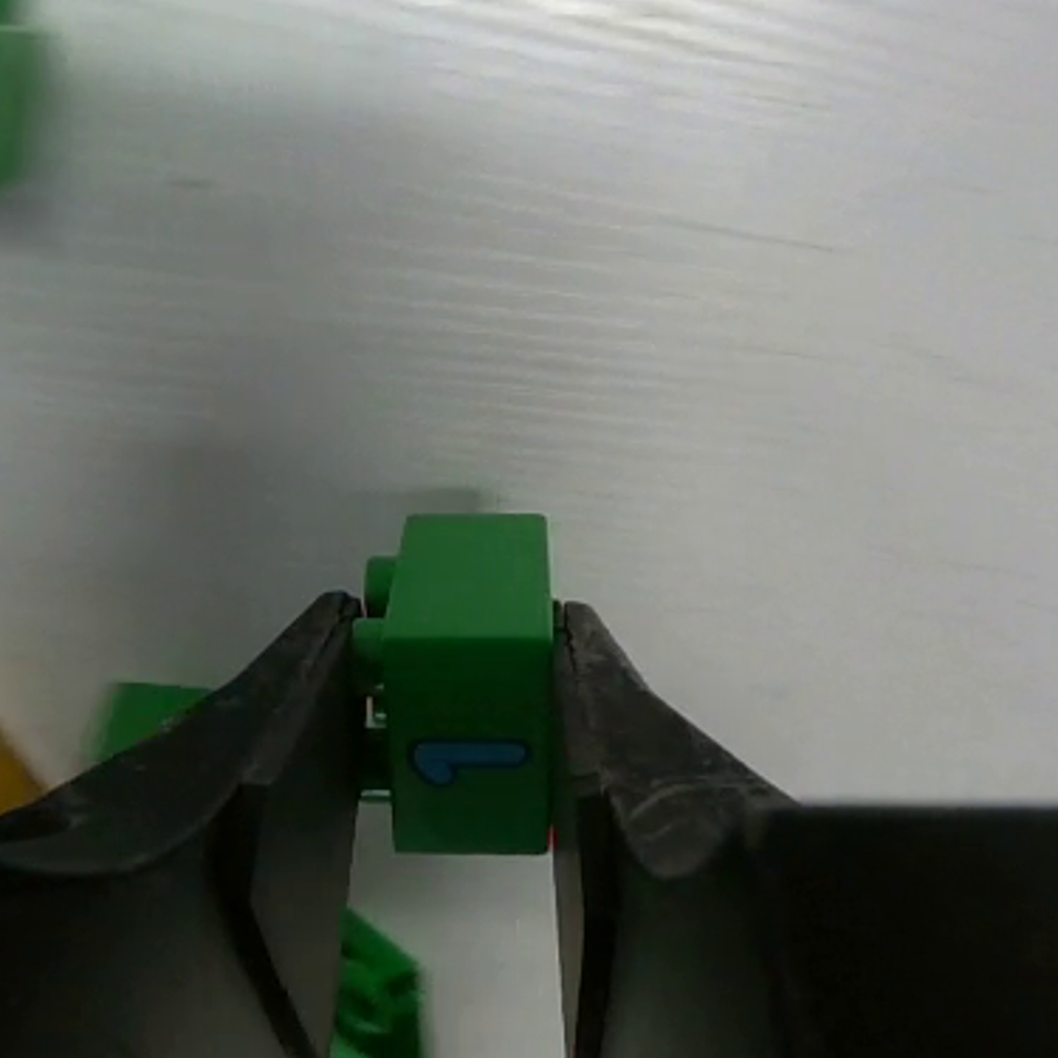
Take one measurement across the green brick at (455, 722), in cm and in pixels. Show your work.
Real span: about 4.2 cm
Edge pixels: (455, 517), (455, 850)
Apparent span = 850 - 517 = 333 px
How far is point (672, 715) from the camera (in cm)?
10.1
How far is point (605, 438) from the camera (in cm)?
16.7
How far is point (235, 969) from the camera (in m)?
0.074
